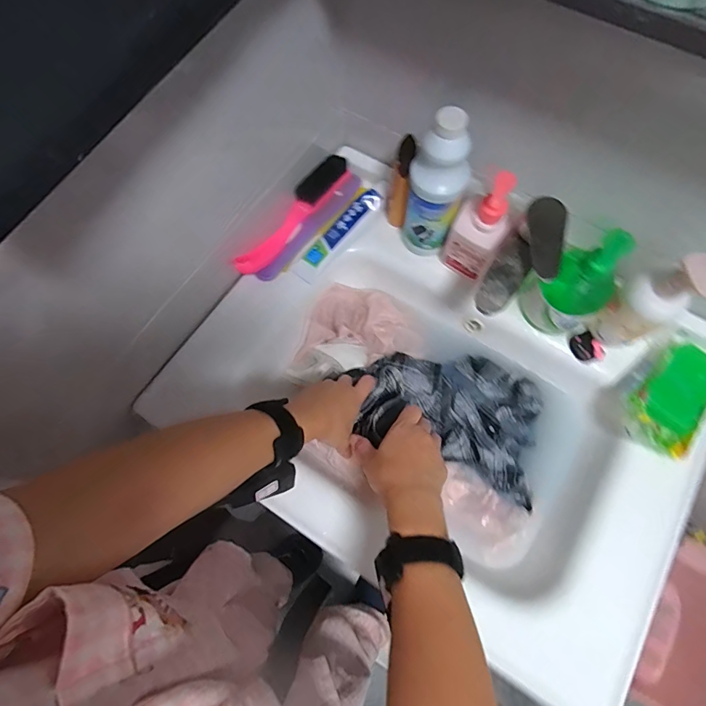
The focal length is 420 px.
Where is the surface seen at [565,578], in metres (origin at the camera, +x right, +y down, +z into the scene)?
(0.233, 0.248, 0.466)

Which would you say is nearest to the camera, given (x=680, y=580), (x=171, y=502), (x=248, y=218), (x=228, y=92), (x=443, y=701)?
(x=443, y=701)

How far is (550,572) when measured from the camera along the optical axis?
47.6 cm

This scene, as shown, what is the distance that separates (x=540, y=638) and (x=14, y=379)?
565 mm

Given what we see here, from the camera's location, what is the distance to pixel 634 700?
108.3cm

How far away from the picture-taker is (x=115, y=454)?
272 mm

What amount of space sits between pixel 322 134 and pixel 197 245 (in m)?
0.24

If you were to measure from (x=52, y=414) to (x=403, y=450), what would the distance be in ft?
1.11

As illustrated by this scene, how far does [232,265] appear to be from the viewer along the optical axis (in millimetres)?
541

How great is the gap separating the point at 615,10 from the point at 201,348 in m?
0.50

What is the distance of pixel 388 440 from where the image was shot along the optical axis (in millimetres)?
421

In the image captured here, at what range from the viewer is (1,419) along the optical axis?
0.37 m

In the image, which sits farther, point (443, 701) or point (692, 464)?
point (692, 464)

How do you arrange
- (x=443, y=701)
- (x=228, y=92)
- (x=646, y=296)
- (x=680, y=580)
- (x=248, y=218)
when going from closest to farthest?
(x=443, y=701)
(x=228, y=92)
(x=646, y=296)
(x=248, y=218)
(x=680, y=580)

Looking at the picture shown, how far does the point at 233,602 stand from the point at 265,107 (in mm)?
517

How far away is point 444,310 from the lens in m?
0.60

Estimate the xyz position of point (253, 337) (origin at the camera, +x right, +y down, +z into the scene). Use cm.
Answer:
(-12.8, -2.0, 54.9)

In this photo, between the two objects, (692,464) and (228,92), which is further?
(692,464)

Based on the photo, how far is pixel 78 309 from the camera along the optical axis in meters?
0.37

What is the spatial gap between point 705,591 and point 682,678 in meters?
0.22

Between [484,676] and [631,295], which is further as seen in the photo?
[631,295]

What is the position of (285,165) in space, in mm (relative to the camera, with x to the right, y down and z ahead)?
(-85, -239, 539)

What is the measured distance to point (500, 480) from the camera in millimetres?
539
